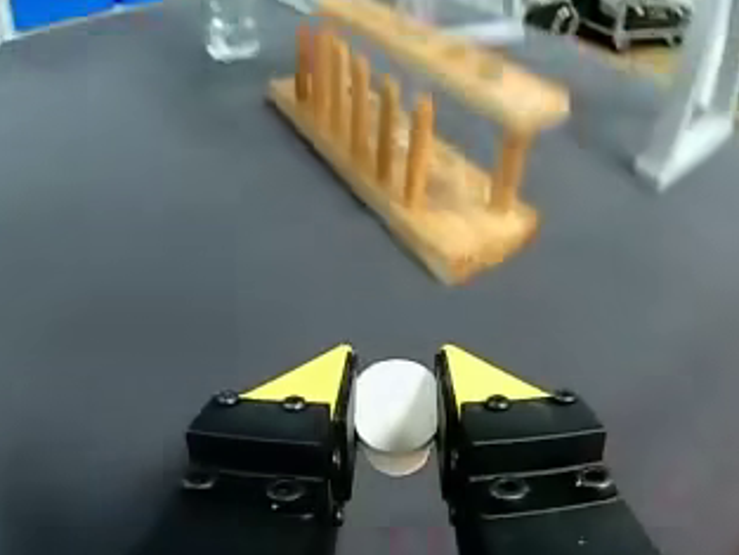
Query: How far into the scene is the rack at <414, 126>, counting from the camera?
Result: 23.2 cm.
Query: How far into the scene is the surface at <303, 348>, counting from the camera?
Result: 21.9 cm.
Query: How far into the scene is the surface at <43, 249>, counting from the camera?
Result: 25.3 cm.
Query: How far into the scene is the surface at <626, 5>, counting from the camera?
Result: 254.4 cm.
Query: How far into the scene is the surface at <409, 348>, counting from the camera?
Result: 22.0 cm.
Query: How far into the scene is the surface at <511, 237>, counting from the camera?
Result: 25.4 cm.
